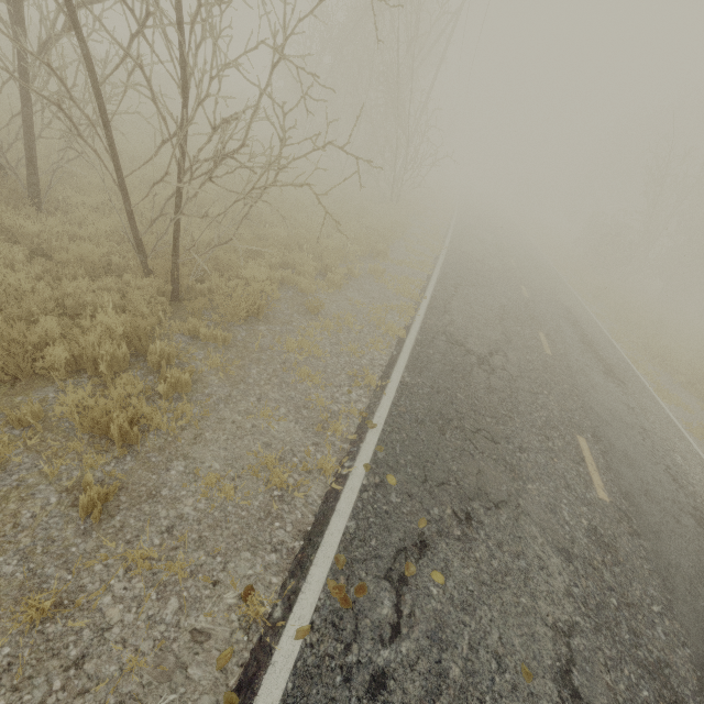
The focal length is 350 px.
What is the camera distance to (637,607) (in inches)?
159

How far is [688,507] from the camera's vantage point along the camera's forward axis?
609 cm

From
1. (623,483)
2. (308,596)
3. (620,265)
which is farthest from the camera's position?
(620,265)

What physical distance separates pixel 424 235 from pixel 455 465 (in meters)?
14.7

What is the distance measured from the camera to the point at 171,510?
344 centimetres

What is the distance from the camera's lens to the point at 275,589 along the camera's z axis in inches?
118

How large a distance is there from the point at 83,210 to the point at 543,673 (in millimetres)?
9592

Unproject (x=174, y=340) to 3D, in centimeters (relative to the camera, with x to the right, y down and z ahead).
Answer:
(-273, -18, 542)

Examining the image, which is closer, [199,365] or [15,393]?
[15,393]

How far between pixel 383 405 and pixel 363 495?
1738mm

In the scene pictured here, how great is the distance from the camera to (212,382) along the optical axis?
196 inches

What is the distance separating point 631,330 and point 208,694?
20.3 m

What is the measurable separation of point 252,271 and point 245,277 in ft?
1.88

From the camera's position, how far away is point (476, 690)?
2.92 meters

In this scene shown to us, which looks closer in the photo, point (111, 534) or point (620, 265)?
point (111, 534)

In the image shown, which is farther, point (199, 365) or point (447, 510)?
point (199, 365)

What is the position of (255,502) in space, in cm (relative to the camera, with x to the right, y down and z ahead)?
(-104, 162, 380)

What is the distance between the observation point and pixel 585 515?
4996 mm

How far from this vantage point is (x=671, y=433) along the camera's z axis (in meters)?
8.42

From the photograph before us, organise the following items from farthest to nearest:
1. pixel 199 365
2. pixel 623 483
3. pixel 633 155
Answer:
pixel 633 155
pixel 623 483
pixel 199 365

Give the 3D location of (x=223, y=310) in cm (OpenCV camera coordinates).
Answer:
(-228, -73, 627)

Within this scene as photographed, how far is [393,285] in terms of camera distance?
10.4 meters

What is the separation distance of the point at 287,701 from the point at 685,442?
10.2 m
